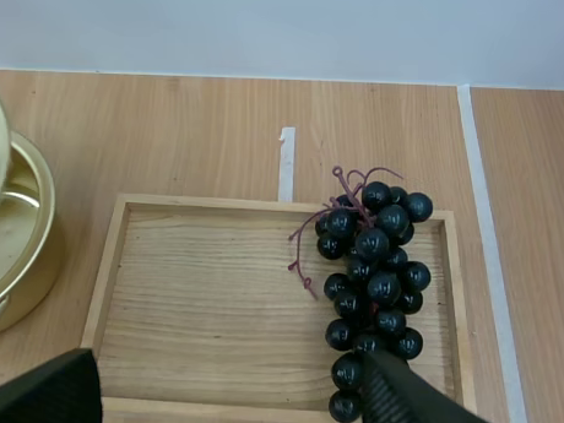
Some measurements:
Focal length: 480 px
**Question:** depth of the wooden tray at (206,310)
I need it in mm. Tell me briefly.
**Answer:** Around 341mm.

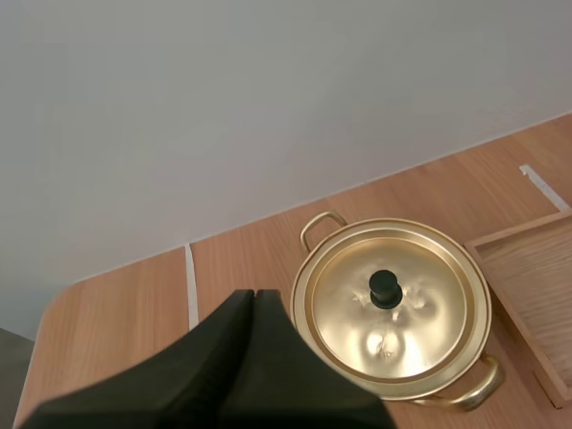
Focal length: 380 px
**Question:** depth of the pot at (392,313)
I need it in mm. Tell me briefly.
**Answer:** Around 314mm.

